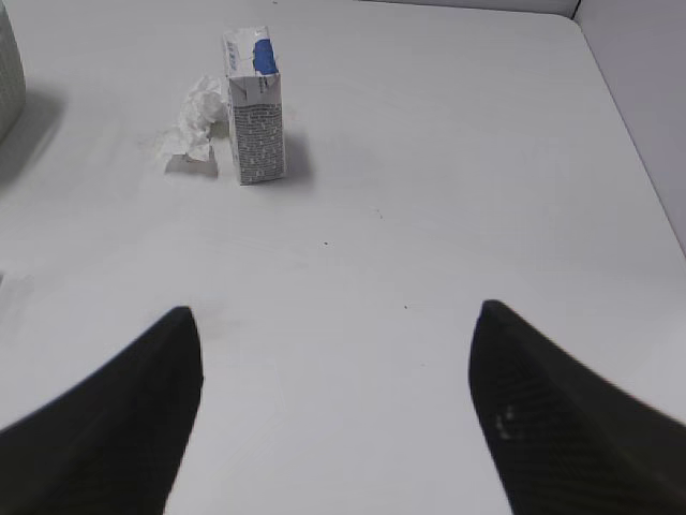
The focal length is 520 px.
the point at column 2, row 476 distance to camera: 6.2 cm.
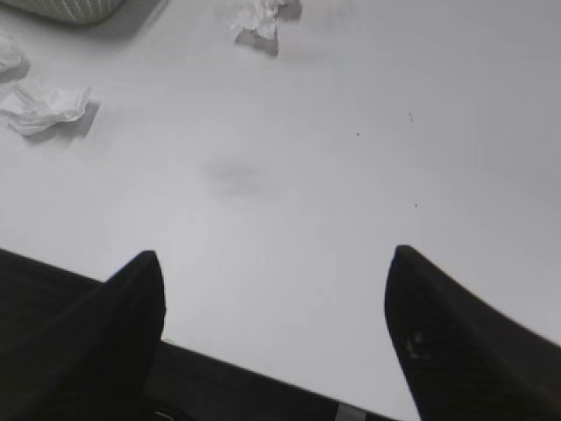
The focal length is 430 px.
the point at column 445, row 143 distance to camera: 37.3 cm.
